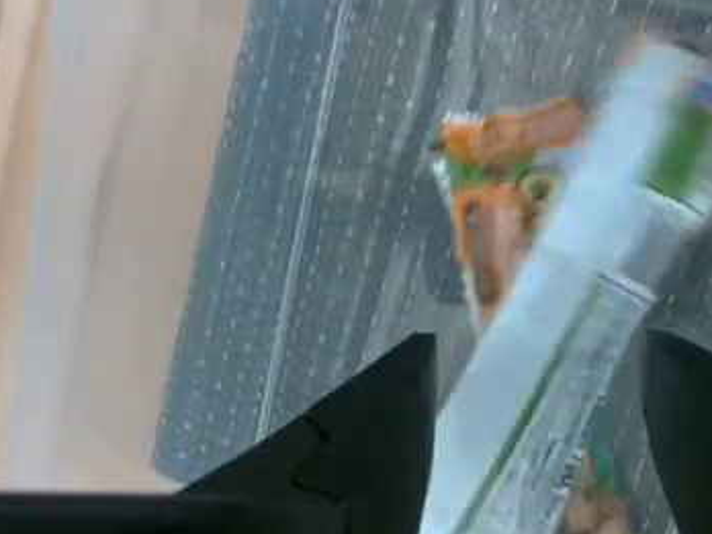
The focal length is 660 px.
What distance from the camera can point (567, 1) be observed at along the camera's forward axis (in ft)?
0.502

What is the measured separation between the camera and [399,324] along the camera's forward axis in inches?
7.14

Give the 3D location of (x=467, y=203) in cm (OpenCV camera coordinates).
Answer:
(2.5, -1.4, 14.7)

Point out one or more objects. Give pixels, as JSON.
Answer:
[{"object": "silvery-white bar", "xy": [584, 330]}]

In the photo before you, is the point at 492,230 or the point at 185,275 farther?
the point at 185,275

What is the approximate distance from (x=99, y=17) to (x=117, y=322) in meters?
0.089

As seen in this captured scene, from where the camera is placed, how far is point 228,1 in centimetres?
18.4

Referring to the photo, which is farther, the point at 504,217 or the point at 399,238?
the point at 399,238

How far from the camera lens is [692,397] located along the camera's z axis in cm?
7.6

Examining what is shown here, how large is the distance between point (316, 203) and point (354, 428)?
0.118 meters

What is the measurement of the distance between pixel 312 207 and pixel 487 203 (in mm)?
58

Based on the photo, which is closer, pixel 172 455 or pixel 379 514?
pixel 379 514

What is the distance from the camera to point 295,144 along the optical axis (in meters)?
0.184

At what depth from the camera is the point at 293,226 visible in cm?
18.8

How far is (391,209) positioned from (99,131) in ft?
0.302

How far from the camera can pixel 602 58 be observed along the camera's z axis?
152 millimetres

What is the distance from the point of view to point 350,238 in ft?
0.601

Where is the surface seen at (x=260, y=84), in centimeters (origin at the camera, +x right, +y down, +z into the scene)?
(-2.5, -5.0, 18.5)
